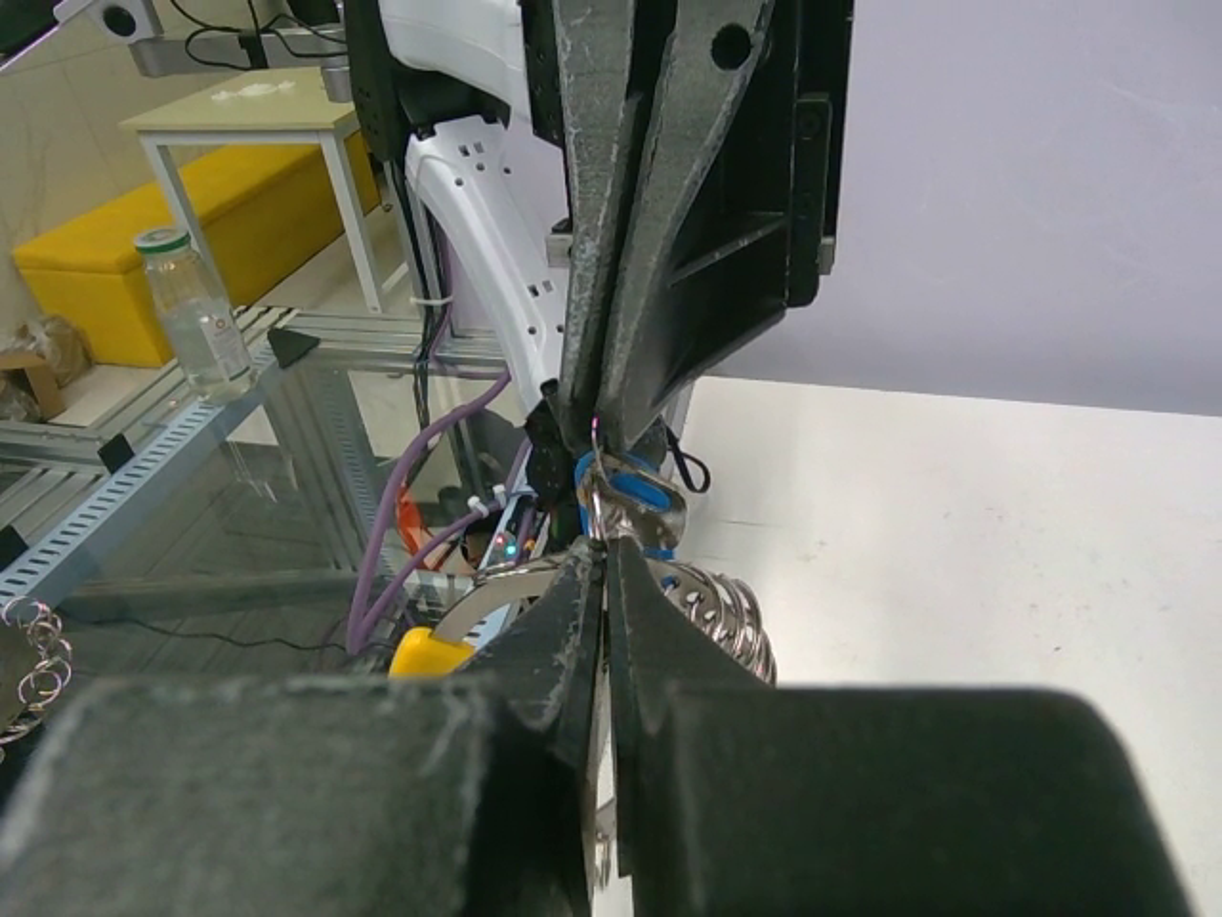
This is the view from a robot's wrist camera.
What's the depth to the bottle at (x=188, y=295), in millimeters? 695 millimeters.
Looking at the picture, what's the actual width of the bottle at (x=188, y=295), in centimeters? 6.2 centimeters.
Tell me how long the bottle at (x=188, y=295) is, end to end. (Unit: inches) 6.7 inches.
